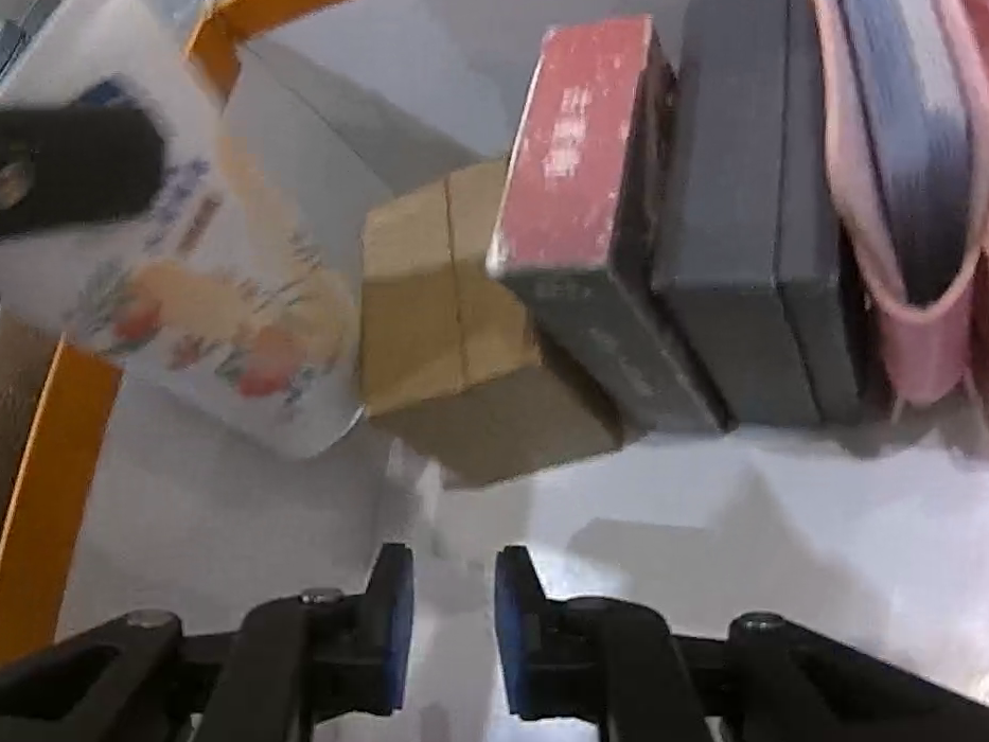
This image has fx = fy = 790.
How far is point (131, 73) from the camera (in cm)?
11.2
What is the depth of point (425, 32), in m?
0.18
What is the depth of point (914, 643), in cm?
13.7
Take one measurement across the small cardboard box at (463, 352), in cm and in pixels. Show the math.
True span ≈ 7.3 cm
Edges: (395, 201), (519, 475)
Apparent span = √((519 - 395)² + (475 - 201)²) = 301 px
